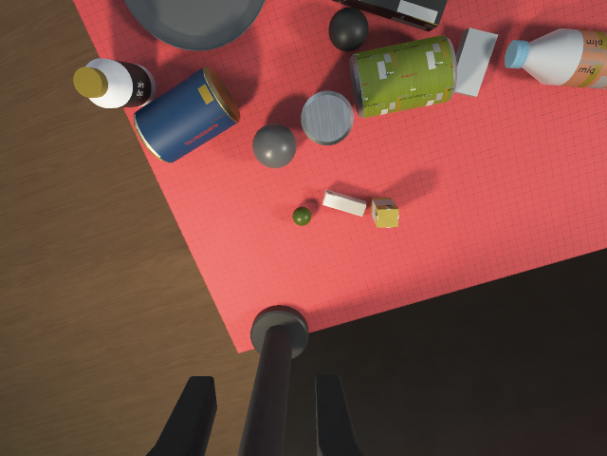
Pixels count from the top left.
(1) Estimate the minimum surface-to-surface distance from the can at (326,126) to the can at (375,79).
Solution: Around 1.2 centimetres.
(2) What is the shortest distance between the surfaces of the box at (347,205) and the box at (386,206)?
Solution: Around 0.8 centimetres.
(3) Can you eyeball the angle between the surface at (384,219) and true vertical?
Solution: Around 90°.
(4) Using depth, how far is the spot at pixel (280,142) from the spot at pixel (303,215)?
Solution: Around 10.8 centimetres.
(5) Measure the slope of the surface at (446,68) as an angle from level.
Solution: Around 0°.
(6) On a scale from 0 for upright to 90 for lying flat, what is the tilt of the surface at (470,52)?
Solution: Around 90°.
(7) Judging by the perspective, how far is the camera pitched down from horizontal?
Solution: Around 72°.
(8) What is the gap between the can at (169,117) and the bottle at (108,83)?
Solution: Around 0.7 centimetres.
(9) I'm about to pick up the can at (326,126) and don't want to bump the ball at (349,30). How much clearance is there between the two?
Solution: Around 4.9 centimetres.
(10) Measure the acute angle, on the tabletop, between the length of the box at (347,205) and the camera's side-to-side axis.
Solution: Around 16°.
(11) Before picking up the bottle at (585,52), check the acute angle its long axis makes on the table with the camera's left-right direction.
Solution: Around 4°.
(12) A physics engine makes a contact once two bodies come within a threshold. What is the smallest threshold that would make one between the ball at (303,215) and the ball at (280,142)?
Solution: Around 6.3 centimetres.
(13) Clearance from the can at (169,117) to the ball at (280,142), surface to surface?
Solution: Around 2.5 centimetres.
